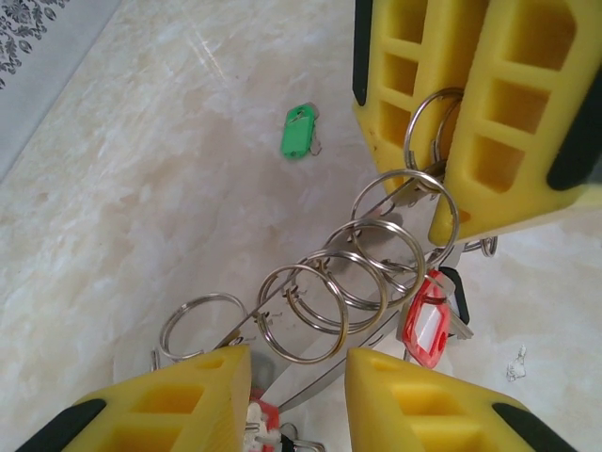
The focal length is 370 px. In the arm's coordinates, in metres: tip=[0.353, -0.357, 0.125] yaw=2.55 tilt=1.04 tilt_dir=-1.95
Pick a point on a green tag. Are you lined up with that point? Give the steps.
Green tag: at (297, 136)
Where the gripper would land if lowered vertically: (369, 407)
Gap right in the picture: about -0.034 m
Gap up in the picture: about 0.180 m
Picture right, in the arm's axes = (cos(yaw), sin(yaw)) = (cos(2.55), sin(2.55)) = (-0.830, 0.558)
Picture up, in the arm's axes = (-sin(yaw), cos(yaw)) = (-0.558, -0.830)
Move = gap right * picture right + gap up * picture up = -0.034 * (-0.830, 0.558) + 0.180 * (-0.558, -0.830) = (-0.072, -0.168) m
New position = tip + move = (0.353, -0.357) + (-0.072, -0.168) = (0.281, -0.525) m
Distance to move = sqrt((-0.072)^2 + (-0.168)^2) = 0.183 m
Lined up (within 0.02 m)? 0.183 >= 0.02, so no
